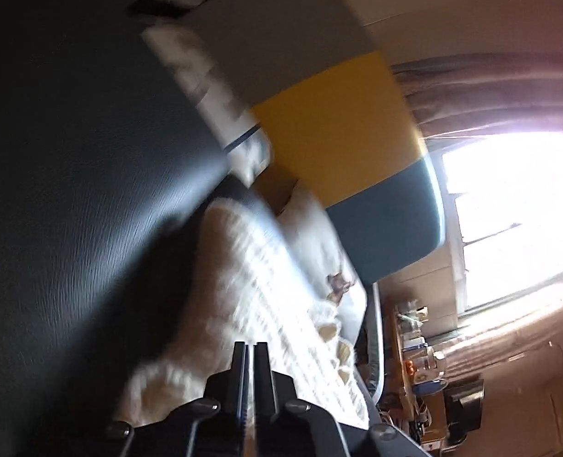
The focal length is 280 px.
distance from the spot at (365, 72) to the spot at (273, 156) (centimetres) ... 39
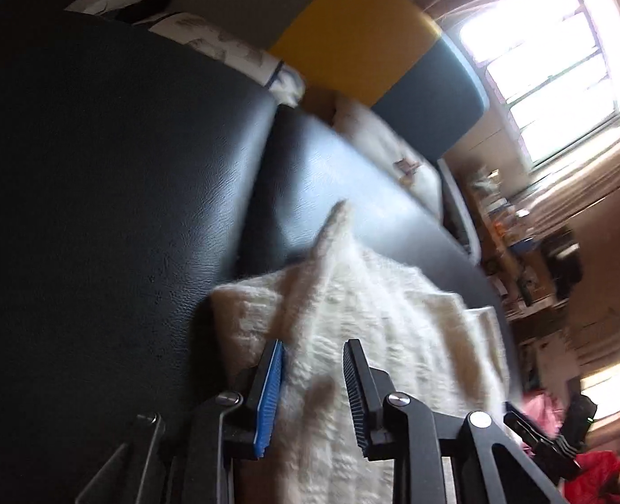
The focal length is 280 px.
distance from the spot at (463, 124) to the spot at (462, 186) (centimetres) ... 51
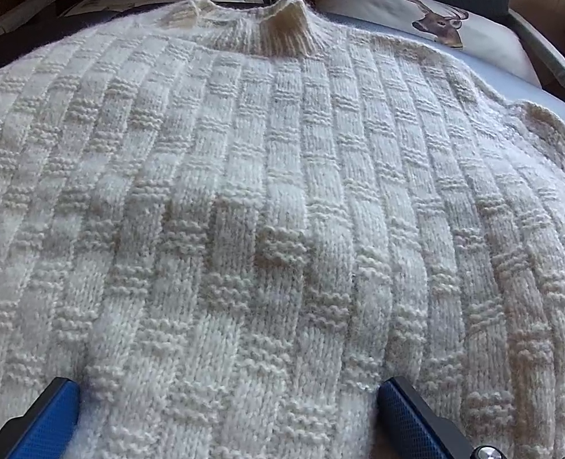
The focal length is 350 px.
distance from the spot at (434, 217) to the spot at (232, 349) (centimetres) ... 11
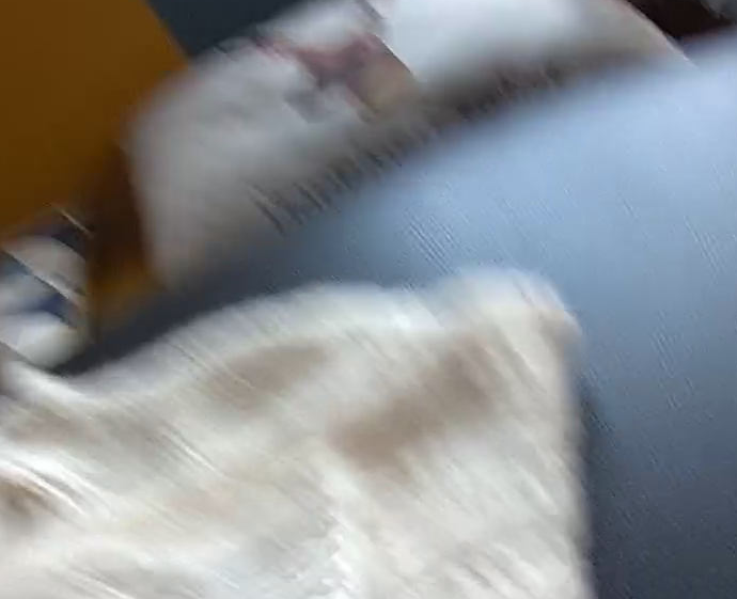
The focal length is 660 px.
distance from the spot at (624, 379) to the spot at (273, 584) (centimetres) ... 10
